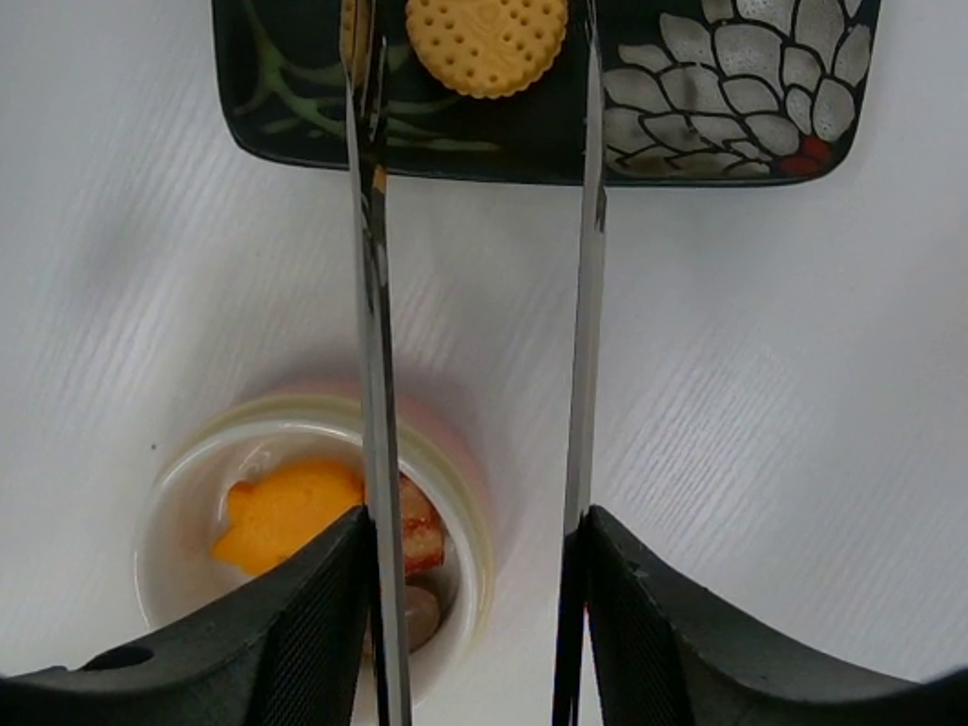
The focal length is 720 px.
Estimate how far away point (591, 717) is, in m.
0.289
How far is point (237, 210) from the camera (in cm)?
24.6
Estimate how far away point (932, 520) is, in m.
0.262
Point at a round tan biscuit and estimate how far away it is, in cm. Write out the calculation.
Location: (485, 33)
Edge pixels: (411, 36), (564, 36)
Size in pixels = 564 − 411 = 153 px
Real size ≈ 4.6 cm
Depth = focal length × real size / size in pixels = 720 × 4.6 / 153 = 21.6 cm
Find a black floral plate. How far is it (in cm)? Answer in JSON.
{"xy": [737, 73], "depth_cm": 21.7}
